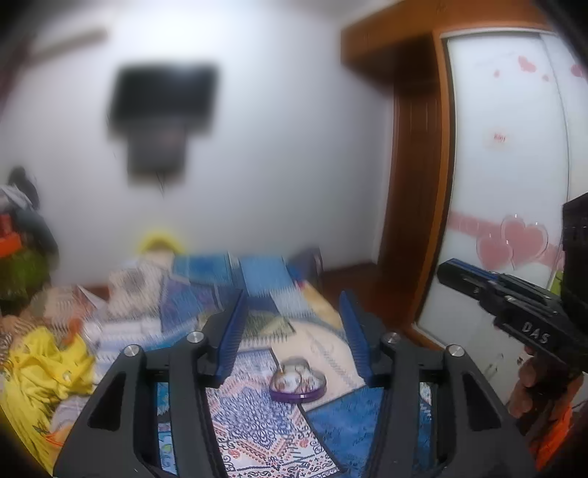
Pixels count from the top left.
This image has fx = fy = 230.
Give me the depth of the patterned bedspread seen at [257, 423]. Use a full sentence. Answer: The patterned bedspread seen at [257, 423] appears at a camera distance of 0.27 m.
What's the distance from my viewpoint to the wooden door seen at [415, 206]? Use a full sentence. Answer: The wooden door seen at [415, 206] sits 1.86 m from the camera.
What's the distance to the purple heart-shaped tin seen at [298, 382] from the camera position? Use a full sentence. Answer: Relative to the camera, the purple heart-shaped tin seen at [298, 382] sits at a depth of 0.35 m.
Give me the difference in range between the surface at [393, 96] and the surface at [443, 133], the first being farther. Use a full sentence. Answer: The extra depth of the surface at [393, 96] over the surface at [443, 133] is 0.94 m.
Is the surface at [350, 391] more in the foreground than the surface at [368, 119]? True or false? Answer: true
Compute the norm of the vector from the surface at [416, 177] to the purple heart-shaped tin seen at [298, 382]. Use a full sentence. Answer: Measured in 3D, the distance from the surface at [416, 177] to the purple heart-shaped tin seen at [298, 382] is 2.02 m.
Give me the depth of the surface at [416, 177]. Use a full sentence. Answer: The surface at [416, 177] has a depth from the camera of 1.82 m.
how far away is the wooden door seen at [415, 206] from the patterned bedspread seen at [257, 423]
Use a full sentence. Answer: The patterned bedspread seen at [257, 423] and the wooden door seen at [415, 206] sit about 2.06 m from each other.
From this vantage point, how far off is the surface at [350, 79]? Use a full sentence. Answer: The range from the camera to the surface at [350, 79] is 1.69 m.
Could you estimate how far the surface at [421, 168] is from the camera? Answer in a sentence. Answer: The camera's distance to the surface at [421, 168] comes out to 1.75 m.
